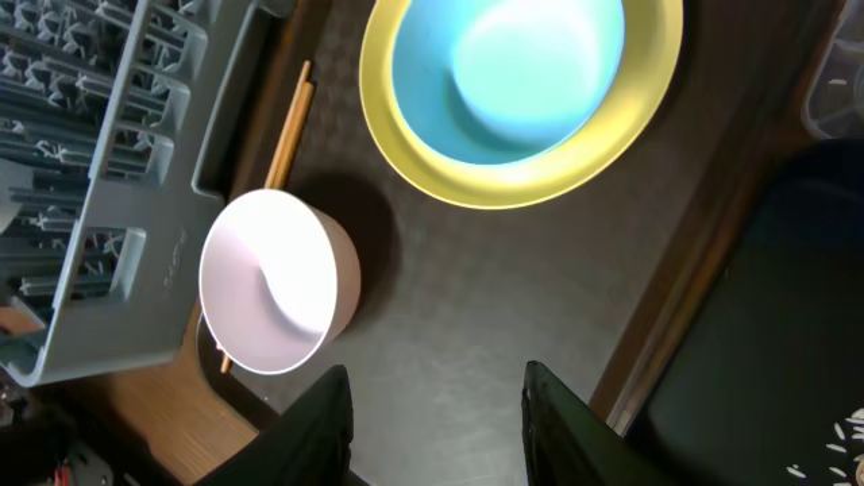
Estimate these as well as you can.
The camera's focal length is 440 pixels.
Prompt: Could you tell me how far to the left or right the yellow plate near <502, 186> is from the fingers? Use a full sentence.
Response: Seen from the wrist camera, the yellow plate near <502, 186> is offset from the fingertips by 4.2 cm to the right.

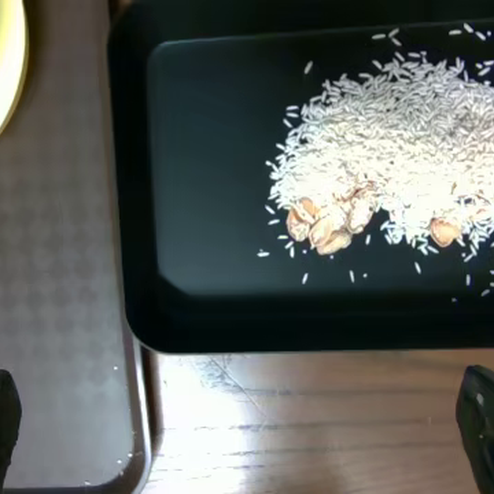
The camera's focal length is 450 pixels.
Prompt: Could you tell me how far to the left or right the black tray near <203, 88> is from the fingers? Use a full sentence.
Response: Seen from the wrist camera, the black tray near <203, 88> is offset from the fingertips by 1.6 cm to the left.

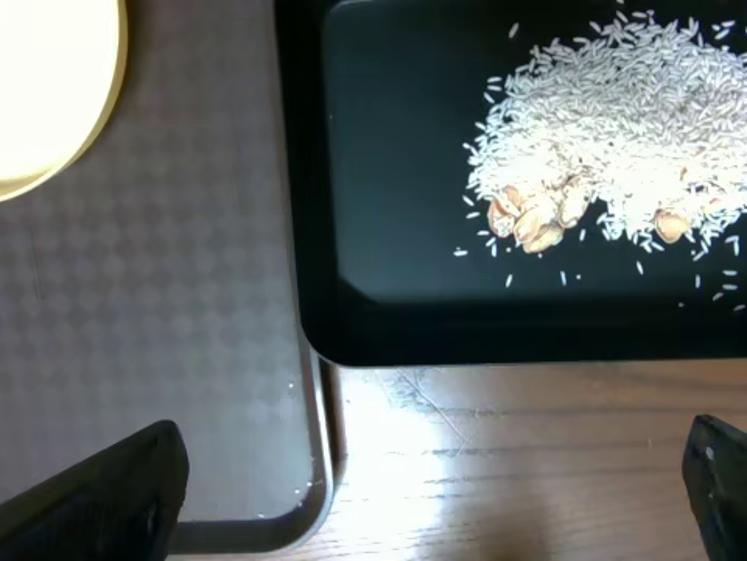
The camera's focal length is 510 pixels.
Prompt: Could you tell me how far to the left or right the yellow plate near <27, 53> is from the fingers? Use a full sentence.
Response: Seen from the wrist camera, the yellow plate near <27, 53> is offset from the fingertips by 20.9 cm to the left.

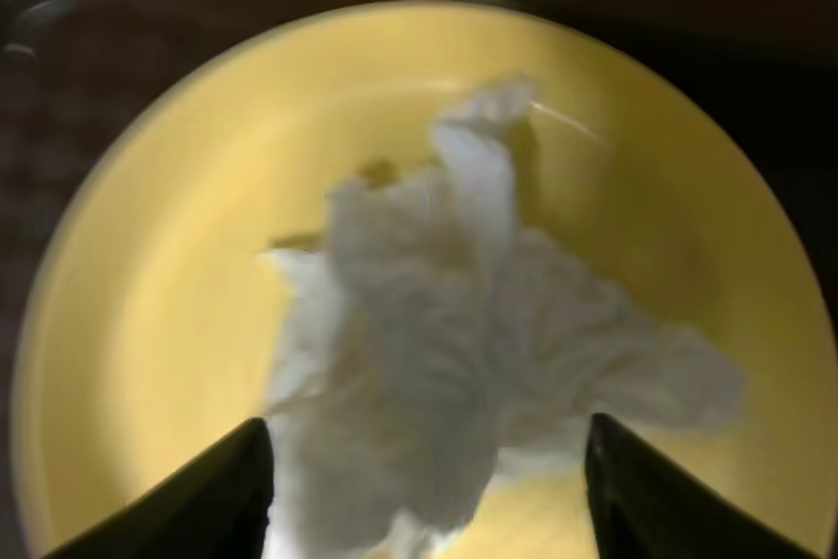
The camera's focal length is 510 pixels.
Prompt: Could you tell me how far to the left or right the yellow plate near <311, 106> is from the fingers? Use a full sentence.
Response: Seen from the wrist camera, the yellow plate near <311, 106> is offset from the fingertips by 2.9 cm to the left.

